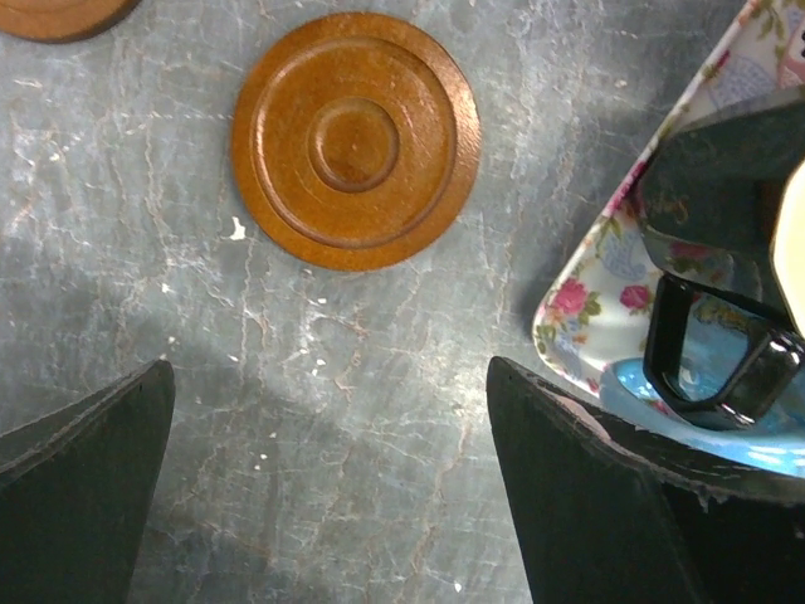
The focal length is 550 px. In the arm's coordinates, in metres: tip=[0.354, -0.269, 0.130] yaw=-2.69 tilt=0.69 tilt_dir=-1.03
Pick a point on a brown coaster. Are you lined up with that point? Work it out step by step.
Brown coaster: pixel (357, 135)
Spot straight below the gripper: (346, 294)
Gap right in the image: about 0.005 m
Gap up in the image: about 0.073 m
Image right, in the arm's axes = (cos(yaw), sin(yaw)) = (cos(-2.69), sin(-2.69)) = (-0.900, -0.436)
Image up, in the arm's axes = (-sin(yaw), cos(yaw)) = (0.436, -0.900)
Move = gap right * image right + gap up * image up = 0.005 * (-0.900, -0.436) + 0.073 * (0.436, -0.900) = (0.027, -0.068) m
Goal = tip + move = (0.354, -0.269) + (0.027, -0.068) = (0.381, -0.337) m
Distance to move = sqrt(0.027^2 + (-0.068)^2) = 0.073 m
Lined up (within 0.02 m)? 0.073 >= 0.02, so no
